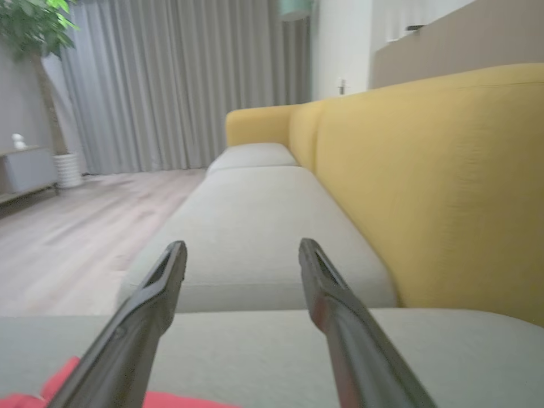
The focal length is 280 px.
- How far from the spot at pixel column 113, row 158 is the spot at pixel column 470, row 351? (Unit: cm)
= 393.4
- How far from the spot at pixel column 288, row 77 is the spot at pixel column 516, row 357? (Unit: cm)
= 341.4
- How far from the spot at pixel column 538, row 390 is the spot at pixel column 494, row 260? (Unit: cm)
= 22.8
